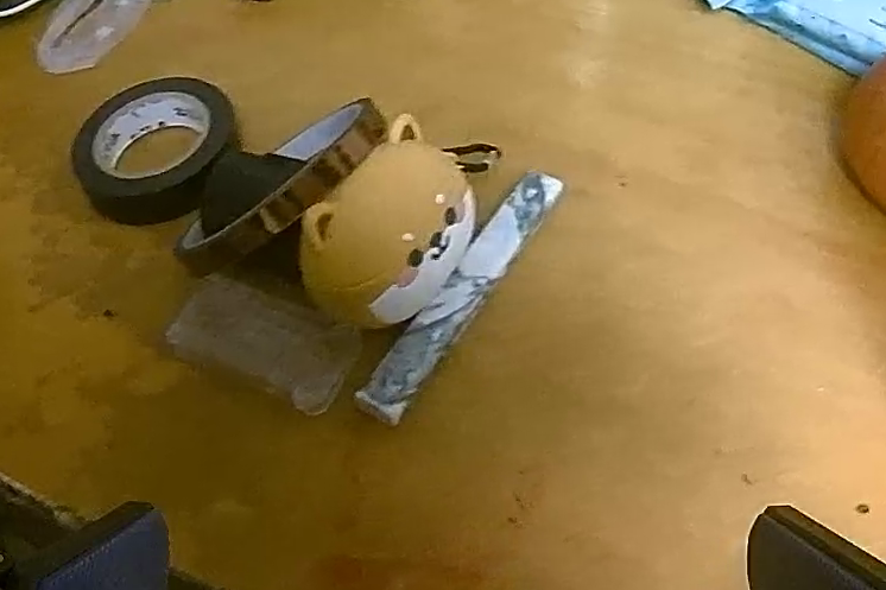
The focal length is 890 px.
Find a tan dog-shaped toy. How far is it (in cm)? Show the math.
Location: (390, 236)
Edge pixels: (320, 306), (457, 164)
Size in the image = √((457 − 320)² + (306 − 164)²) = 197 px
Actual size ≈ 6.8 cm
Depth = focal length × actual size / size in the image = 890 × 6.8 / 197 = 30.7 cm
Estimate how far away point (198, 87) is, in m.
0.374
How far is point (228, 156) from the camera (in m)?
0.320
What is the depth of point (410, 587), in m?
0.263
